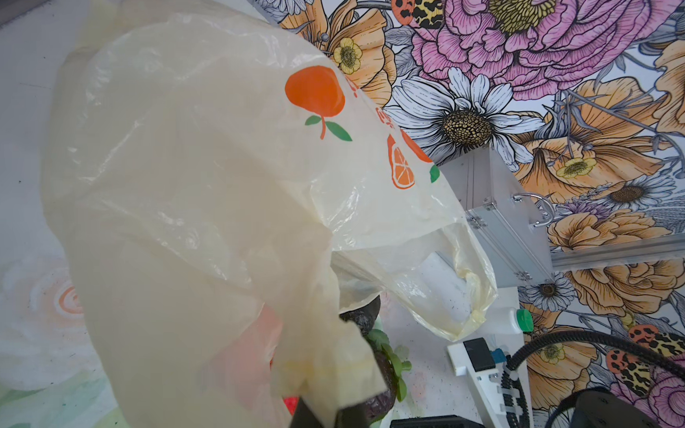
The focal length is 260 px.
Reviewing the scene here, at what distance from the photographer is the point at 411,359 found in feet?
1.509

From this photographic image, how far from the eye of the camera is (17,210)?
0.208 metres

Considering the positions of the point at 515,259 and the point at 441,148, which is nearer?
the point at 515,259

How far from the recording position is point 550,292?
84.9 cm

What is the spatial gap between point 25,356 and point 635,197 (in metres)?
1.011

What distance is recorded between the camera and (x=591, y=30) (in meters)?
0.417

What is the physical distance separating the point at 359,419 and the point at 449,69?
561 mm

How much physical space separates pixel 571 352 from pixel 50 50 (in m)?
1.150

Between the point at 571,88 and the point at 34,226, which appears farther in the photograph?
the point at 571,88

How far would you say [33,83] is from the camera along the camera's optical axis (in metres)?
0.235

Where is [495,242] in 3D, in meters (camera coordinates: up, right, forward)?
(-0.050, 0.290, 0.520)

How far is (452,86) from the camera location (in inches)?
20.61

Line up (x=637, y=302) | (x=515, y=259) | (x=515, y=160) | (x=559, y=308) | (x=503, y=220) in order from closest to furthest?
1. (x=503, y=220)
2. (x=515, y=259)
3. (x=515, y=160)
4. (x=637, y=302)
5. (x=559, y=308)

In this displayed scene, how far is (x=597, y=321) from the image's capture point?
744 millimetres

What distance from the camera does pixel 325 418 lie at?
2.57 inches

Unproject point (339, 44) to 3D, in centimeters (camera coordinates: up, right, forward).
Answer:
(30.7, -0.7, 50.8)

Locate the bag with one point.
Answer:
[206,187]

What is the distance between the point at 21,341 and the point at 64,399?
2.11 inches
